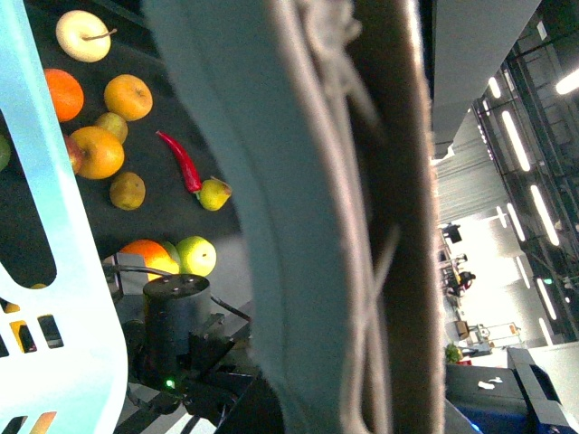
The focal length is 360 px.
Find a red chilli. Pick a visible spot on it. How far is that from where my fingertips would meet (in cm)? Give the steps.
Where the fingertips would meet: at (320, 296), depth ~ 10.2 cm
Red chilli: at (192, 178), depth ~ 74.8 cm
Forward = object depth - fingertip depth = 74.8 - 10.2 = 64.6 cm
Right of the fingertips ~ -20.9 cm
Down from the fingertips ~ -10.9 cm
Distance = sqrt(forward**2 + right**2 + down**2) = sqrt(64.6**2 + (-20.9)**2 + (-10.9)**2) = 68.8 cm
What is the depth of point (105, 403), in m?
0.202
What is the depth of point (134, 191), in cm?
57.4
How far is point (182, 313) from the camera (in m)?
0.297
